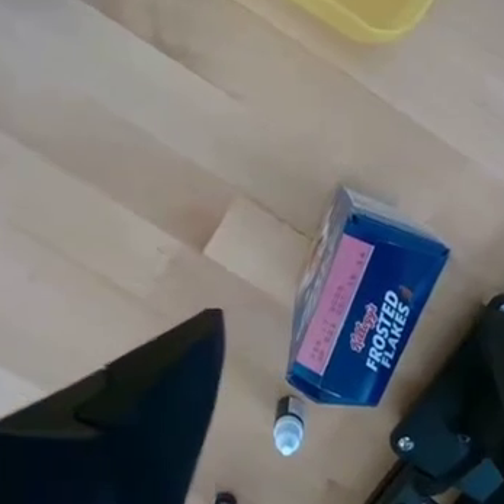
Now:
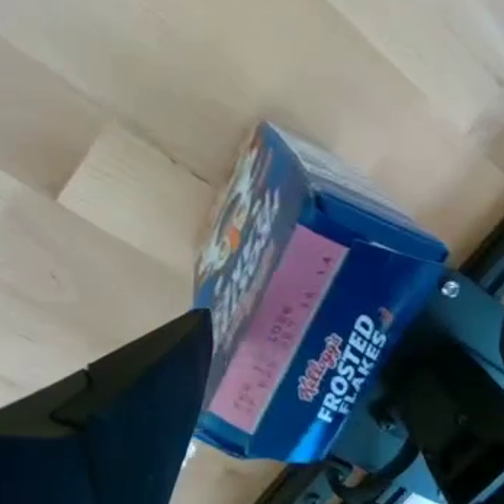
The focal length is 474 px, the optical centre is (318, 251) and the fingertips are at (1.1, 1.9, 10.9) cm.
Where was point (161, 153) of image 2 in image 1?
[272, 216]
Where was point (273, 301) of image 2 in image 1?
[331, 285]
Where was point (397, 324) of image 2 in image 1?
[421, 305]
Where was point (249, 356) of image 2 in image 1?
[318, 322]
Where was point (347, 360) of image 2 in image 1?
[382, 323]
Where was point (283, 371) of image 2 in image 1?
[340, 329]
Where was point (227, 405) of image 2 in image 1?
[306, 356]
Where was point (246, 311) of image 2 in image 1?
[317, 295]
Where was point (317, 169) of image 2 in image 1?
[364, 207]
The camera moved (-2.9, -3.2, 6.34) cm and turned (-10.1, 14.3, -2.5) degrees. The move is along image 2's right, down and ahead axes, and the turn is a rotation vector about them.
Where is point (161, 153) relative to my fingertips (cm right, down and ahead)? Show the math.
In image 1: (272, 216)
Lens distortion: small
Without the rotation = (272, 216) rotated by (10.1, -14.3, 2.5) degrees = (147, 120)
Parallax in y = 120 − 153 = -33 px
Pixels from centre = 120 − 251 = -131 px
Depth = (focal length × move down − pixels from centre × move ahead) ÷ parallax = (474 × (-3.2) − (-131) × 6.34) ÷ (-33) = (-1516.8 − (-830.54)) ÷ (-33) = -686.26 ÷ (-33) = 20.8 cm
Right of the camera = (x − centre x) × depth ÷ focal length = (161 − 318) × 20.8 ÷ 474 = -6.9 cm
Down from the camera = (y − centre y) × depth ÷ focal length = (153 − 251) × 20.8 ÷ 474 = -4.3 cm
Offset = (right, down, depth) − fingertips = (-6.9, -4.3, 20.8) − (1.1, 1.9, 10.9) = (-8.0, -6.2, 9.9) cm
Between the fingers? no
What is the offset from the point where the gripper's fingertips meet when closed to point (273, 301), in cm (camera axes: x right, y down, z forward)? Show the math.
In image 1: (331, 285)
Lens distortion: small
Without the rotation = (331, 285) rotated by (10.1, -14.3, 2.5) degrees = (211, 198)
Parallax in y = 198 − 301 = -103 px
Pixels from centre = 198 − 251 = -53 px
Depth = (focal length × move down − pixels from centre × move ahead) ÷ parallax = (474 × (-3.2) − (-53) × 6.34) ÷ (-103) = (-1516.8 − (-336.02)) ÷ (-103) = -1180.78 ÷ (-103) = 11.5 cm
Right of the camera = (x − centre x) × depth ÷ focal length = (273 − 318) × 11.5 ÷ 474 = -1.1 cm
Down from the camera = (y − centre y) × depth ÷ focal length = (301 − 251) × 11.5 ÷ 474 = 1.2 cm
Offset = (right, down, depth) − fingertips = (-1.1, 1.2, 11.5) − (1.1, 1.9, 10.9) = (-2.2, -0.7, 0.6) cm
Between the fingers? maybe
